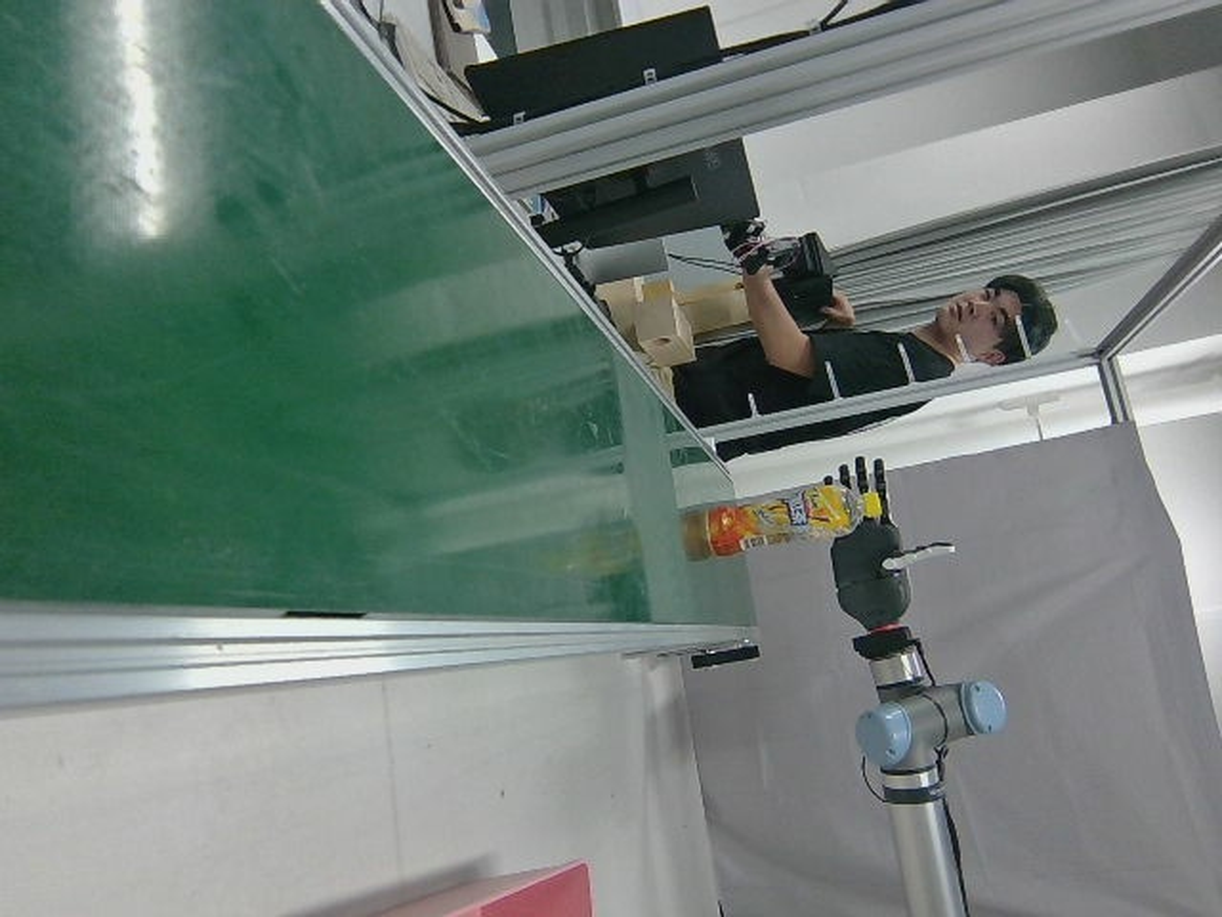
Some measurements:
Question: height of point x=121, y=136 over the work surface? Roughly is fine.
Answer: 0cm.

